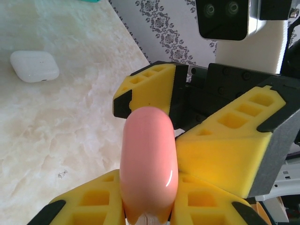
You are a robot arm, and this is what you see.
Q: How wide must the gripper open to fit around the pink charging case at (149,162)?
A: About 2.0 centimetres
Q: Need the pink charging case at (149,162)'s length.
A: About 3.8 centimetres
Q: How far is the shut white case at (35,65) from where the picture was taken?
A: About 24.9 centimetres
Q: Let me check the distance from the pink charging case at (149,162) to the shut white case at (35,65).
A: About 25.8 centimetres
